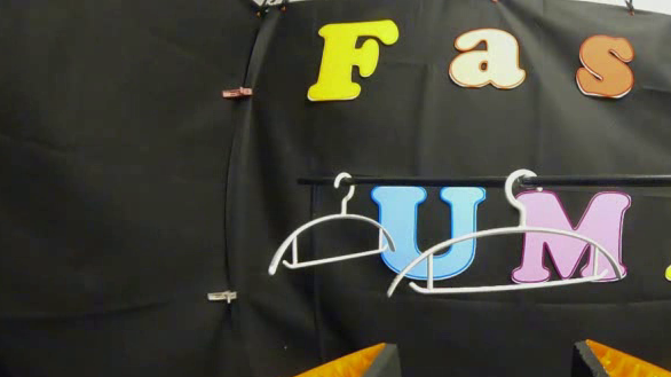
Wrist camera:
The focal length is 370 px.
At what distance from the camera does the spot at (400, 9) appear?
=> approx. 1152 millimetres
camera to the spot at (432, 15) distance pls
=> approx. 1106 millimetres
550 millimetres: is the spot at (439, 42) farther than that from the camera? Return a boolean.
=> true
